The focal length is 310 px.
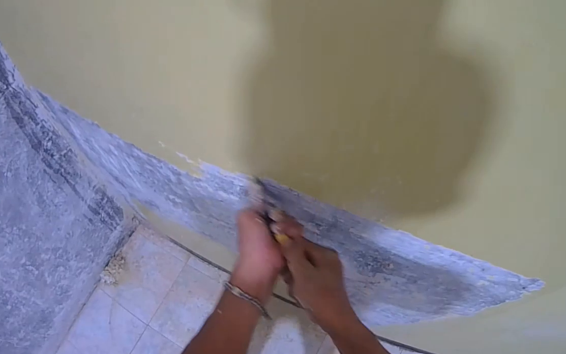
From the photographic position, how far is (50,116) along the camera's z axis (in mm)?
850

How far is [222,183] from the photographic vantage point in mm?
541

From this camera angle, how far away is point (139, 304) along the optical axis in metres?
1.462

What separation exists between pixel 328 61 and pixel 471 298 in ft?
1.730

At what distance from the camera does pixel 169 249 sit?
159.0 cm

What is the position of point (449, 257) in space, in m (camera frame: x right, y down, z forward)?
(0.238, 0.120, 0.394)

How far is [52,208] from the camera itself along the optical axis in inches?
40.22

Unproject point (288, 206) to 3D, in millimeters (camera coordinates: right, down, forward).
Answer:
(9, 45, 482)

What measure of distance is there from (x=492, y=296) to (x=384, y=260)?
0.225m

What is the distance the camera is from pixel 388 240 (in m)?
0.435

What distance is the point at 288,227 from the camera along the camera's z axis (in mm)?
423

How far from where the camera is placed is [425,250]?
40.9 centimetres

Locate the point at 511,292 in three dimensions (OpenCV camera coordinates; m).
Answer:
(0.386, 0.204, 0.400)

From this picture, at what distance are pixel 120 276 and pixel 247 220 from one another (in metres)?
1.465

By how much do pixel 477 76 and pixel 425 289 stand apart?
492 millimetres

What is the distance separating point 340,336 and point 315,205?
18.8 centimetres

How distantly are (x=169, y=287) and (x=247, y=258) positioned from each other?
1.330 m

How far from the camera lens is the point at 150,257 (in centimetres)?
156.3
